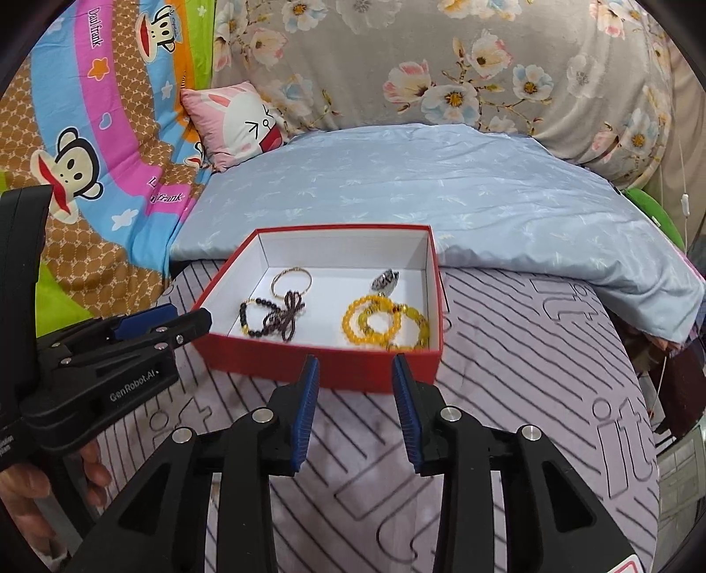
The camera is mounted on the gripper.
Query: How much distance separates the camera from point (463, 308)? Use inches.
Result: About 11.4 inches.
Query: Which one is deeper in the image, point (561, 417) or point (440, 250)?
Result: Point (440, 250).
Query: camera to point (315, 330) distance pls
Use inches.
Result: About 11.4 inches.
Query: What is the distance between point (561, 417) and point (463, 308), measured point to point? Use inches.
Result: About 6.4 inches.
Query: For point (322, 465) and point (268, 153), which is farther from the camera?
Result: Point (268, 153).
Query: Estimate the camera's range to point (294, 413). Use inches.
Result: About 3.2 inches.
